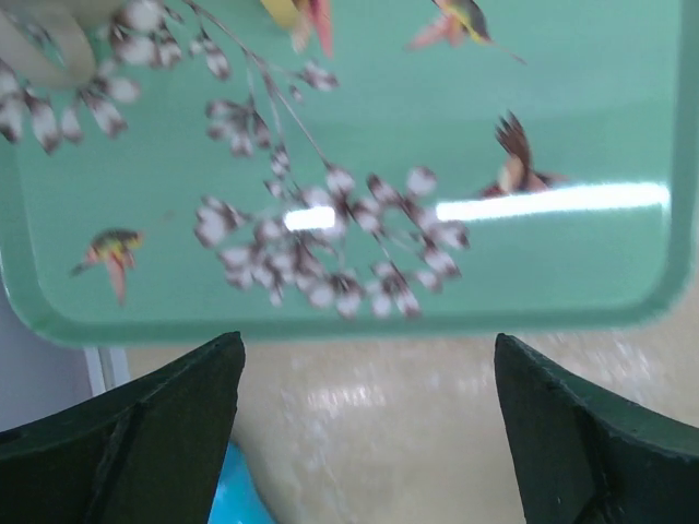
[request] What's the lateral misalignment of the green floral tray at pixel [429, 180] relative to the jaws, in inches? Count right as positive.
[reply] 1.2
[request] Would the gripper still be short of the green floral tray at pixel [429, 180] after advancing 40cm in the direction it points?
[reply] no
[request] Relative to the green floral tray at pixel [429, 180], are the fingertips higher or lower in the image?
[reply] lower
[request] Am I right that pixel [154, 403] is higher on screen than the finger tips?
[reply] no
